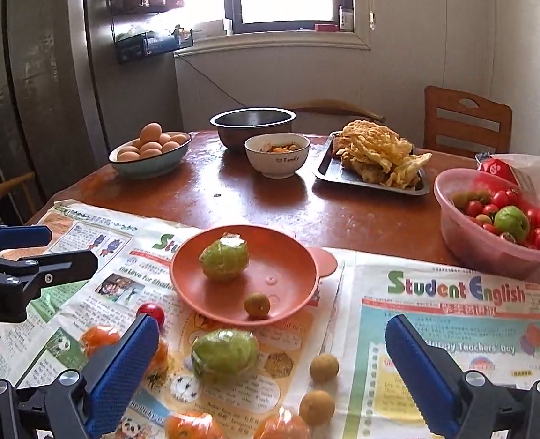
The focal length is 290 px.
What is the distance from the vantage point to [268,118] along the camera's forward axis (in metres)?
0.680

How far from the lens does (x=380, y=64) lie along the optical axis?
1075mm

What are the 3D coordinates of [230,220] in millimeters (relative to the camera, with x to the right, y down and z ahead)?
(-56, 1, 400)

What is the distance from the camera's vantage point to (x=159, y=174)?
1.792ft

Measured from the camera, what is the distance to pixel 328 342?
0.758 feet

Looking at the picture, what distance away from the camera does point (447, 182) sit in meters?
0.354

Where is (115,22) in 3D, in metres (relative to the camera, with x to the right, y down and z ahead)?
(-0.555, -0.726, 0.748)

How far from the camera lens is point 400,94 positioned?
1123 millimetres

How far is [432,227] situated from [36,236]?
0.471 meters

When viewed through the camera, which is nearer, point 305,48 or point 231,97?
point 305,48

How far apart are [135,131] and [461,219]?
1116mm

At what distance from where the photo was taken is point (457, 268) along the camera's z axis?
27.3 centimetres

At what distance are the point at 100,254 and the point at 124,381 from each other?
12.89 inches

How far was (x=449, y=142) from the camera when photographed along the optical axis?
3.251 ft

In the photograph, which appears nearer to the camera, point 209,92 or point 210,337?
point 210,337

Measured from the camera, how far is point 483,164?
1.227ft

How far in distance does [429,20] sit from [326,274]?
1.305 m

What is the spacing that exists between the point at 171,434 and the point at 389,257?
27.9 centimetres

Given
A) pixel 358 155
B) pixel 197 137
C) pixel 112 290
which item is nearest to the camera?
pixel 112 290

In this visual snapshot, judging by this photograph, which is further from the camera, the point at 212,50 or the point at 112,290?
the point at 212,50

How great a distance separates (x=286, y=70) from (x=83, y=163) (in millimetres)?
929

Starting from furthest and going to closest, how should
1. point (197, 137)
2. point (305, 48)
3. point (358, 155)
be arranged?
point (305, 48) > point (197, 137) > point (358, 155)

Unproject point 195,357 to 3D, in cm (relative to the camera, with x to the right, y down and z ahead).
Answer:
(-5.5, 10.0, 18.8)
